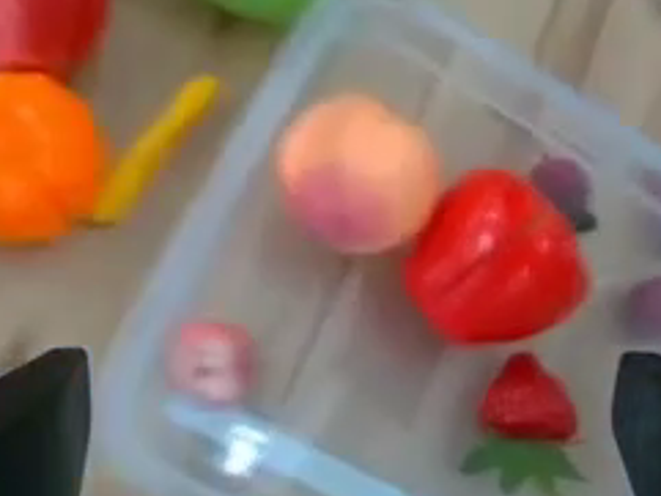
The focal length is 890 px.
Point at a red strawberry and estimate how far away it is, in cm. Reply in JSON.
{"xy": [527, 412], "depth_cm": 29.0}
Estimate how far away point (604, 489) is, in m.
0.320
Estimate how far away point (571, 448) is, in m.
0.321
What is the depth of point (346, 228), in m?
0.274
